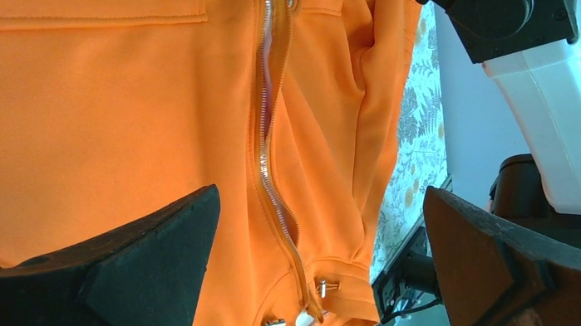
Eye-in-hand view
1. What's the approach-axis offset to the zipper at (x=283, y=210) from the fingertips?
About 103 mm.
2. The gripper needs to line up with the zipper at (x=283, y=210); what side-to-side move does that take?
Left 42 mm.
